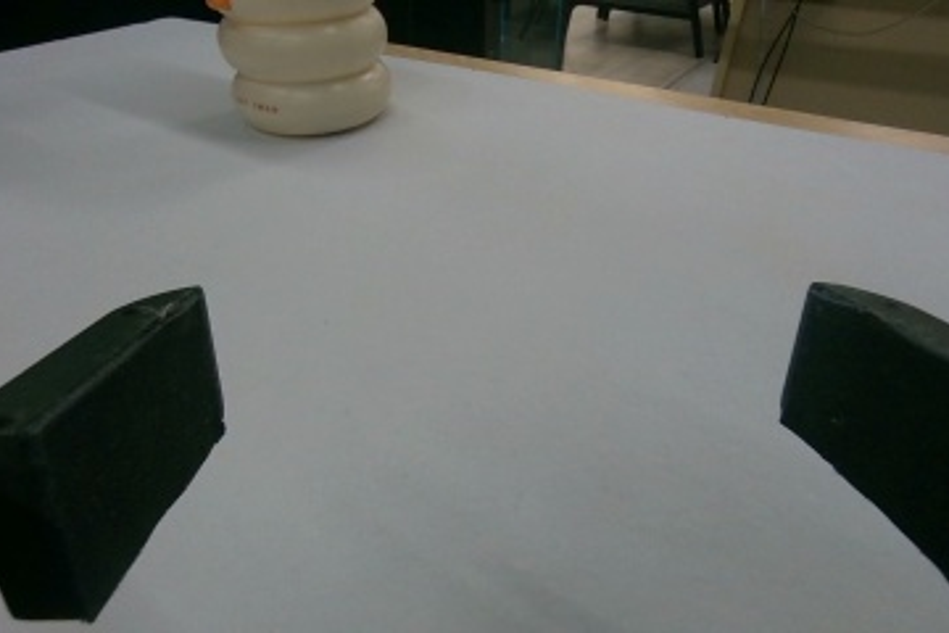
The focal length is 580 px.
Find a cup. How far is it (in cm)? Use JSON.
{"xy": [304, 67], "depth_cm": 32.8}
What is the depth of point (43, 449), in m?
0.06
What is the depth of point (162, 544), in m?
0.15
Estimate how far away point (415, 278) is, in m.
0.24
